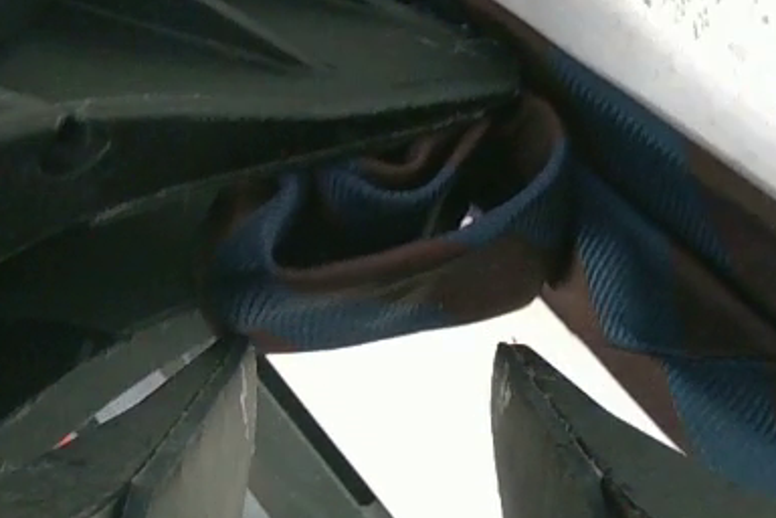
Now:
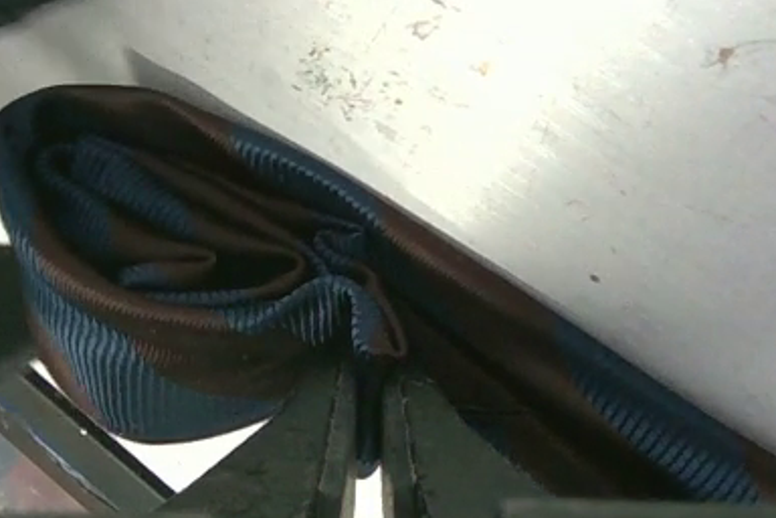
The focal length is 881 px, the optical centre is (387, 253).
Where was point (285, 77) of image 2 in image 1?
out of view
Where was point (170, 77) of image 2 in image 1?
out of view
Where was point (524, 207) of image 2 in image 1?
out of view
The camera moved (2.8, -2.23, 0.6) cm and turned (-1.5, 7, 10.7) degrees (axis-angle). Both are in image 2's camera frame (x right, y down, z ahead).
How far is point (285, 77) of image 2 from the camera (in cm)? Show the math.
Same point in image 1: out of view, so can't triangulate
Depth ≈ 12.8 cm
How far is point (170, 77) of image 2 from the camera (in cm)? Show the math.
Same point in image 1: out of view, so can't triangulate
Depth ≈ 14.7 cm
